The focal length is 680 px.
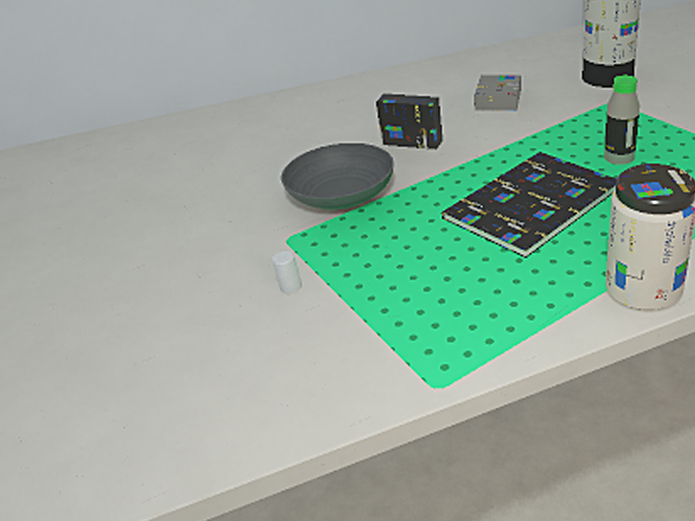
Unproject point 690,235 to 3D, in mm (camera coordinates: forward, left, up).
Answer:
(610, -325, 24)

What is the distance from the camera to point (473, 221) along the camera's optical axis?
81.8 cm

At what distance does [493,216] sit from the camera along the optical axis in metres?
0.820

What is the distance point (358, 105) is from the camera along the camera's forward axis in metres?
1.174

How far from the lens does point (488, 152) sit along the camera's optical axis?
3.199ft

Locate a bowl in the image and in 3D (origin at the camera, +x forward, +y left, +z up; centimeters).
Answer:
(338, 176), at (97.1, 1.2, 11.8)

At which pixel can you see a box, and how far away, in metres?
(498,93), 1.075 metres

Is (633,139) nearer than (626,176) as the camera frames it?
No

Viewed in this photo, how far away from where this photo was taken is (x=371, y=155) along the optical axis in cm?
96.1

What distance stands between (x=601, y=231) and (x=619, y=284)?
13.9cm

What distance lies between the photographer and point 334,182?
960 mm

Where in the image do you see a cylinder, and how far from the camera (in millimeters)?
(287, 272), 763 millimeters

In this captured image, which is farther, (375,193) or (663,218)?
(375,193)

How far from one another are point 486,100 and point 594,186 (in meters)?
0.303

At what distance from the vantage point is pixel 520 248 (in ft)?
2.492

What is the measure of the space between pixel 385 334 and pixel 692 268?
34.1 centimetres

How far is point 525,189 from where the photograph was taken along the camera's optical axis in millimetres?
858

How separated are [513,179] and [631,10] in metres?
0.394

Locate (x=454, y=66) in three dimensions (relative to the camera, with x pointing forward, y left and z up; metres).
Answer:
(1.260, -0.198, 0.362)
